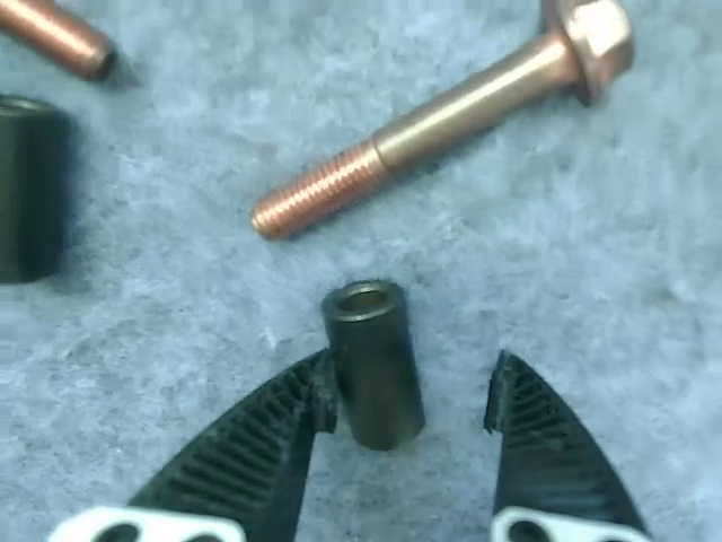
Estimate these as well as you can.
3D distance between the black sleeve at x=372, y=364 and the copper bolt at x=451, y=113: 5 cm
depth at the copper bolt at x=451, y=113: 9 cm
length (the black sleeve at x=372, y=364): 4 cm
lens-to-black sleeve at x=372, y=364 distance: 10 cm
